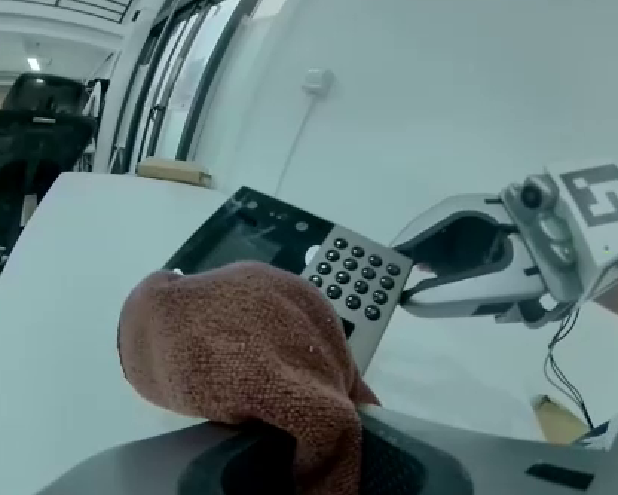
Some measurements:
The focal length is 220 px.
camera distance: the surface at (210, 350) less than the surface at (318, 246)?
(A) No
(B) Yes
(B) Yes
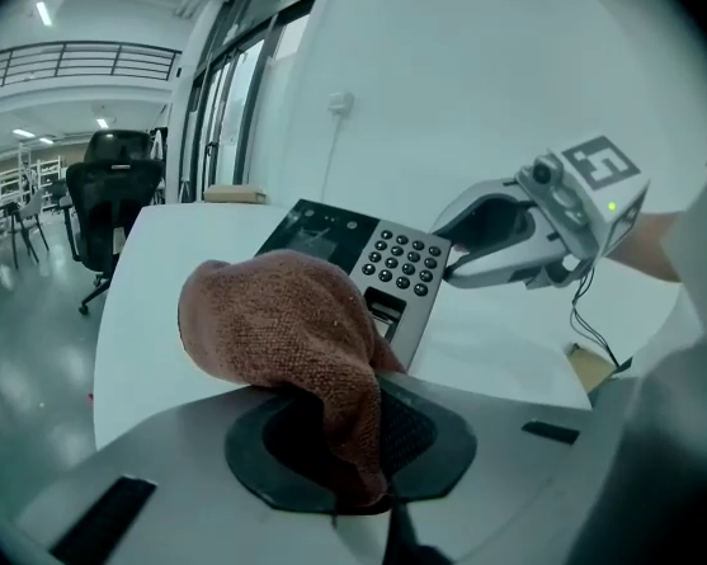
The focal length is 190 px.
camera distance: the cloth near (279, 325) less than the surface at (411, 332)?
(A) Yes
(B) No
(A) Yes
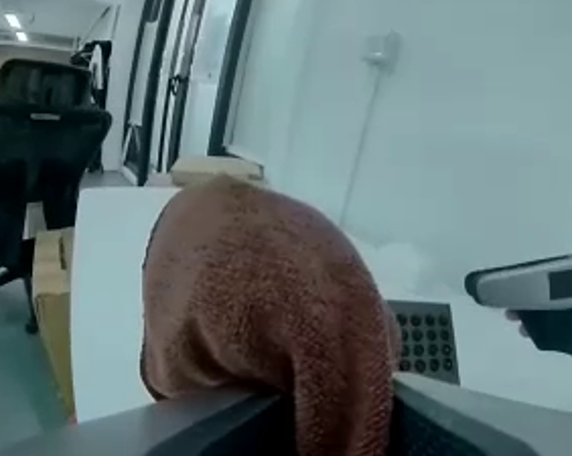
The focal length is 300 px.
camera distance: the surface at (510, 225) less than the surface at (305, 298)?
(A) No
(B) Yes
(A) No
